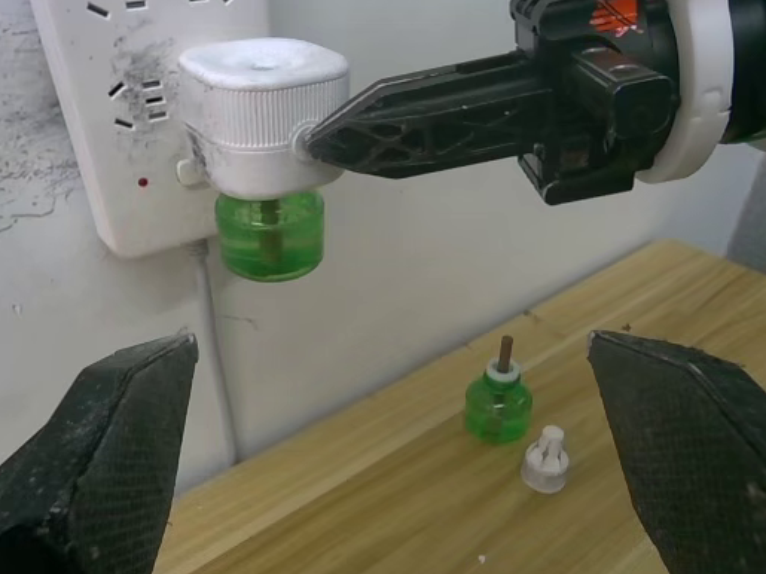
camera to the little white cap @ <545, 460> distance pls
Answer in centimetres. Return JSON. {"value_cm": 36.5}
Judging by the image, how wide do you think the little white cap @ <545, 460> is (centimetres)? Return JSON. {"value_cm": 2.7}
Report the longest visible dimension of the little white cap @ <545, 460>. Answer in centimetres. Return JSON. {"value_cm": 4.0}
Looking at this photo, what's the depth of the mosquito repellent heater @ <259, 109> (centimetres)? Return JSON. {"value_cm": 18.4}
